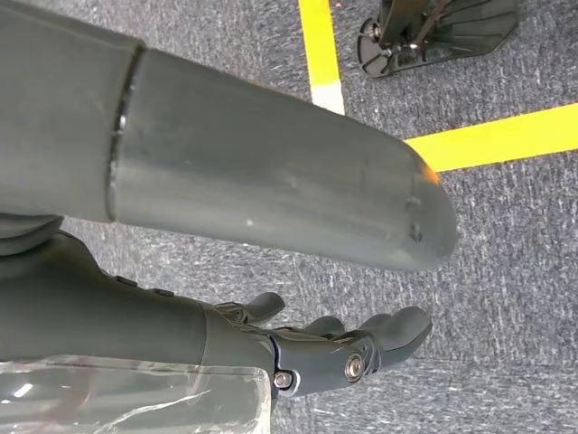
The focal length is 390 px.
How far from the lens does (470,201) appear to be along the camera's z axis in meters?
0.561

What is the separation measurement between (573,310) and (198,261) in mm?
735

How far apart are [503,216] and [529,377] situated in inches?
9.45

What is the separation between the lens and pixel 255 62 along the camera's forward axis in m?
0.765

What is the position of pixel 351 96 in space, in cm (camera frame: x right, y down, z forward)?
(10.8, -20.5, 65.6)

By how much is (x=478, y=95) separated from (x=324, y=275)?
398 millimetres

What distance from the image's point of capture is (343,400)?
2.386 ft

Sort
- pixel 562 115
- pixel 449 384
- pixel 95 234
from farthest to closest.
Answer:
pixel 95 234 → pixel 449 384 → pixel 562 115

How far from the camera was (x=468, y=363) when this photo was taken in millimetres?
584

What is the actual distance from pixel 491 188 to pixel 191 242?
654 millimetres

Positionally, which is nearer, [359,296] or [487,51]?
[487,51]

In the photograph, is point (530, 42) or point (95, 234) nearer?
point (530, 42)

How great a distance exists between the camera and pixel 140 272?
41.50 inches

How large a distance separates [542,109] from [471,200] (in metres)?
0.153

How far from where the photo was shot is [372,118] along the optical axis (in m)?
0.639

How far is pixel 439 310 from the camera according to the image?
603 mm

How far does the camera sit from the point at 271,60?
2.439 feet

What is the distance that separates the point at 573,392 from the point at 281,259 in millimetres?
524

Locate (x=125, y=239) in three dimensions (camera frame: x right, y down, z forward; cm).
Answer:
(-42.9, 5.9, 107.2)

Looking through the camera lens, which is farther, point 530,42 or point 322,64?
point 322,64

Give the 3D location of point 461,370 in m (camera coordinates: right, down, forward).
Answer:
(0.274, 0.244, 0.591)

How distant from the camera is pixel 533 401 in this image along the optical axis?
1.748ft

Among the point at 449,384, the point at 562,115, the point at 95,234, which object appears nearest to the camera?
the point at 562,115
